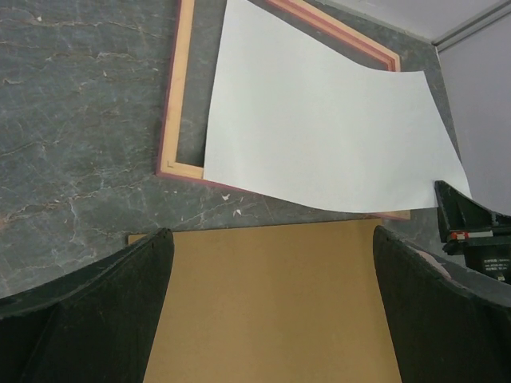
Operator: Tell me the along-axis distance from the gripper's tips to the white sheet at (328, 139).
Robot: 13.2 inches.
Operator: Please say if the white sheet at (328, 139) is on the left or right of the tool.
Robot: right
